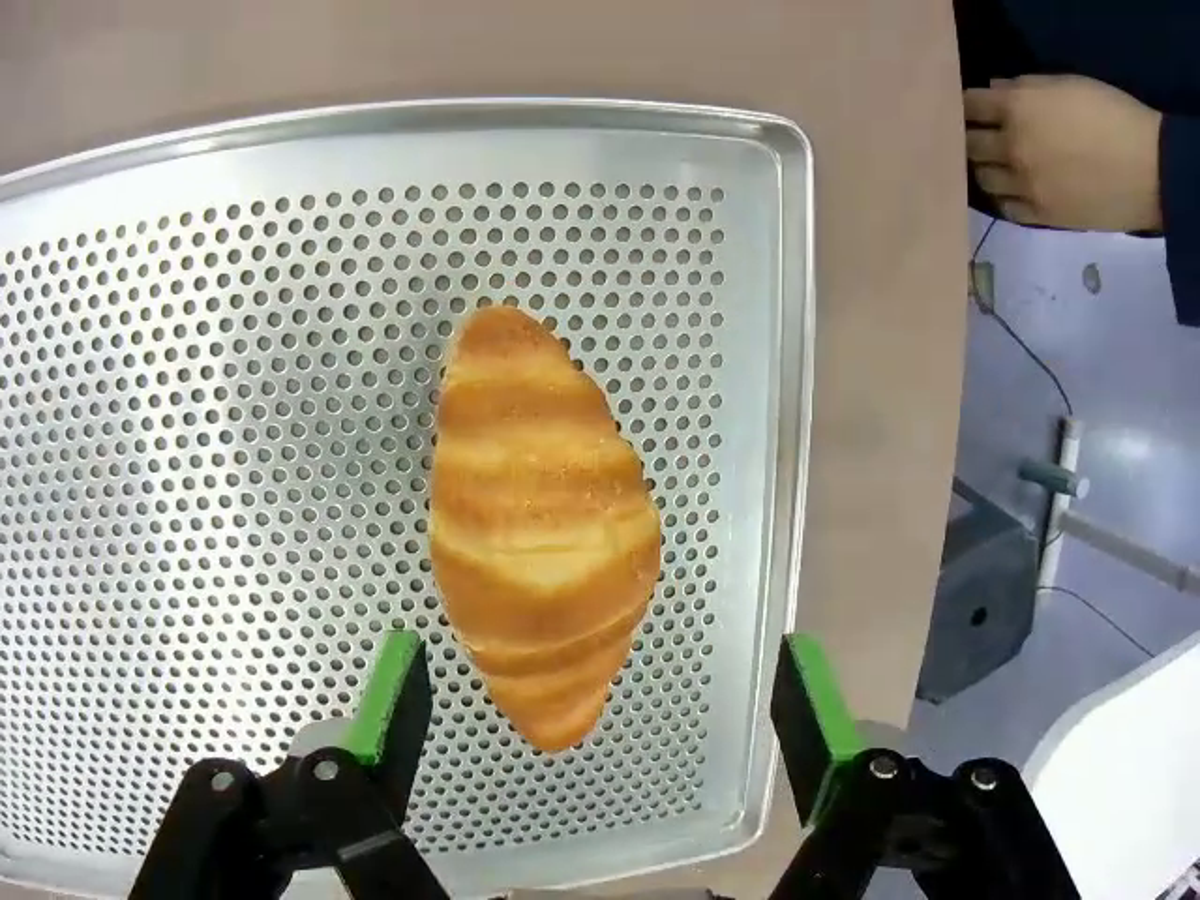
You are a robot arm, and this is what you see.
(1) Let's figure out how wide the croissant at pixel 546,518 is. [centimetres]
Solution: 6.6 cm
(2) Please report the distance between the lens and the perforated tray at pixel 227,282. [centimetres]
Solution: 18.3 cm
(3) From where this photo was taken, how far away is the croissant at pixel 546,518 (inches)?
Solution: 6.9 in
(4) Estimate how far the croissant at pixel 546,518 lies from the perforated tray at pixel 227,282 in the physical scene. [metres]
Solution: 0.123 m
